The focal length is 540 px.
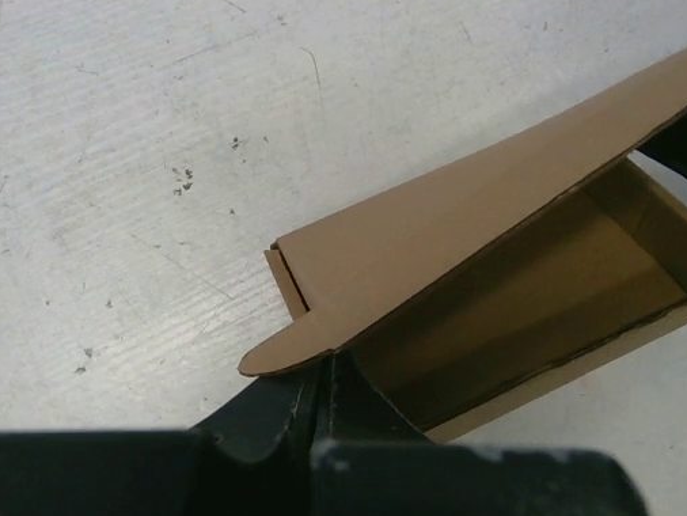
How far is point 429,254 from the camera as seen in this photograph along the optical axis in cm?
12.0

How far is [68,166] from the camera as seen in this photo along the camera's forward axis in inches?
8.34

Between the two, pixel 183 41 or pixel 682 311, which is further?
pixel 183 41

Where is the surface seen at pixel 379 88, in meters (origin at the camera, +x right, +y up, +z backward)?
(0.015, 0.071, -0.226)

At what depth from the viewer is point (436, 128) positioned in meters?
0.224

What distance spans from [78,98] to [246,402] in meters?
0.181

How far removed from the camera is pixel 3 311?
0.200 meters

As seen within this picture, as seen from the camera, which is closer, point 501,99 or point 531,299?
point 531,299

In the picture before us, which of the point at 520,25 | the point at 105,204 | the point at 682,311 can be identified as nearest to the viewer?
the point at 682,311

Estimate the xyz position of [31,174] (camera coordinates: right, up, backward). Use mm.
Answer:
(-123, 33, -210)

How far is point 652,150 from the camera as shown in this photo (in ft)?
0.543

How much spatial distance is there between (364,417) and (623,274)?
153mm

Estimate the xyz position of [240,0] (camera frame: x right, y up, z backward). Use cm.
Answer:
(-4.3, 10.9, -22.9)

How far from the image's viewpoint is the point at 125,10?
225mm

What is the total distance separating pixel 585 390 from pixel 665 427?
0.035 meters

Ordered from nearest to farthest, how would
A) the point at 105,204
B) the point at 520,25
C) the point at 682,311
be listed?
1. the point at 682,311
2. the point at 105,204
3. the point at 520,25

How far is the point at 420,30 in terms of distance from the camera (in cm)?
23.2

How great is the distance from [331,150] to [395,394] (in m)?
0.100

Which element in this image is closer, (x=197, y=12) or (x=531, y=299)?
(x=531, y=299)

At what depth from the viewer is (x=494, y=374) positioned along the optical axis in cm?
19.0

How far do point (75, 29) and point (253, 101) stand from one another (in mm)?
80

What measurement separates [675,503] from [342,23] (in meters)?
0.236

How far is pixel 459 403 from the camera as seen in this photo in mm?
188
